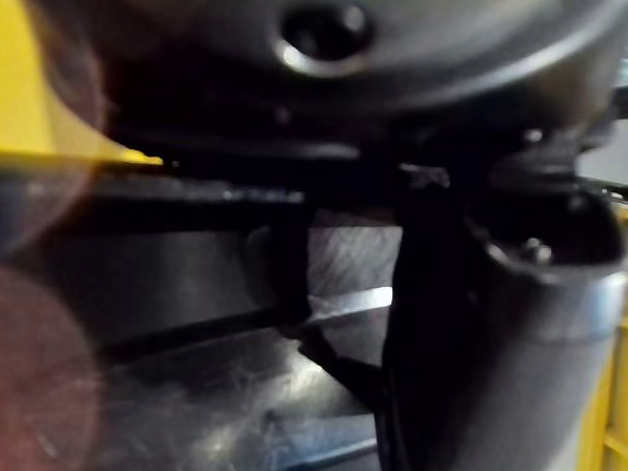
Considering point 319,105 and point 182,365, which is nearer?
point 319,105

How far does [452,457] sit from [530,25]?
2.40 inches

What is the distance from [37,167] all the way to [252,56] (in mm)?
58

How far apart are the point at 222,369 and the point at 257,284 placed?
2.4 cm

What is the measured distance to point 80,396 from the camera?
74 mm

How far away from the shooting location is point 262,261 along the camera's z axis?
0.274 feet

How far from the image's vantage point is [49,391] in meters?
0.072

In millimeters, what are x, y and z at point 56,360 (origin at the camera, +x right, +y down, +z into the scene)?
(-59, 29, 73)

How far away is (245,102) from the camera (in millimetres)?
46

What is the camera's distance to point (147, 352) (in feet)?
0.254

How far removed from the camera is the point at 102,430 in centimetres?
7.4

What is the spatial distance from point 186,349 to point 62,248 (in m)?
0.036

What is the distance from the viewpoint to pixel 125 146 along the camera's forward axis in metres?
0.065

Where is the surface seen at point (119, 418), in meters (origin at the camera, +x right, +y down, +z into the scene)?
(-0.047, 0.044, 0.075)

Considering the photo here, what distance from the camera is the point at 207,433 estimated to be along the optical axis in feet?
0.262

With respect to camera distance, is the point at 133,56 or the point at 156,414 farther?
the point at 156,414

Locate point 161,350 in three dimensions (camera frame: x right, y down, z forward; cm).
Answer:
(-3.8, 2.9, 7.8)

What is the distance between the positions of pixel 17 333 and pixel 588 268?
4.13 inches

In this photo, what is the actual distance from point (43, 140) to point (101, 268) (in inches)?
1.15

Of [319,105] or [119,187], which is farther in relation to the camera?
[119,187]

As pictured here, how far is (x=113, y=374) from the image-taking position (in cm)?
7.6
